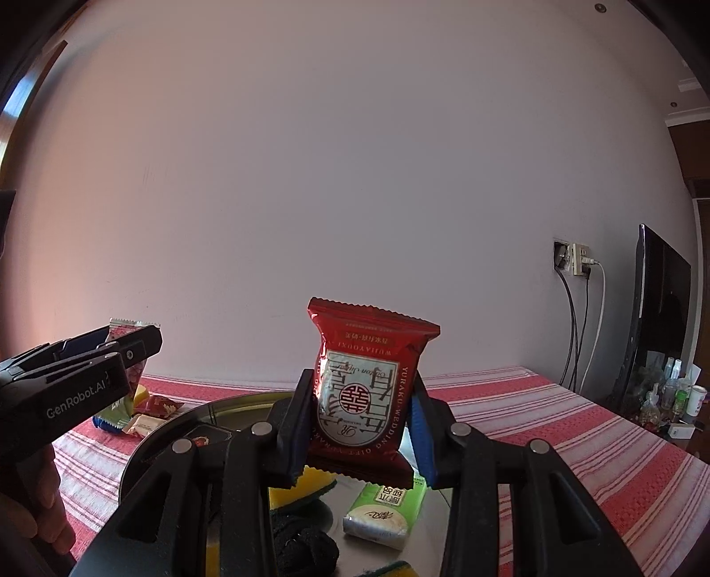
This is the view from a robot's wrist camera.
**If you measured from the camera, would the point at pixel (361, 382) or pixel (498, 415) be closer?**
The point at pixel (361, 382).

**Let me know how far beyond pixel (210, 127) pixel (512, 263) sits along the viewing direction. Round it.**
~0.14m.

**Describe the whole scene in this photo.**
A gripper holds up a small wrapped packet in front of a plain pale wall. Below it, a round metal tray with several items sits on a cloth-covered surface, and another gripper held by a hand reaches in from the left. On the right there are cables plugged into the wall, a dark screen and a cluster of bottles.

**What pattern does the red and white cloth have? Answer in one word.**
Stripes

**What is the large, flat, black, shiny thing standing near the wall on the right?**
It looks like a flat-screen television.

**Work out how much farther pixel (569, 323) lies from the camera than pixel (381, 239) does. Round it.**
~0.12m.

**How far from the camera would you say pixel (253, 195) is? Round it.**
~0.47m.

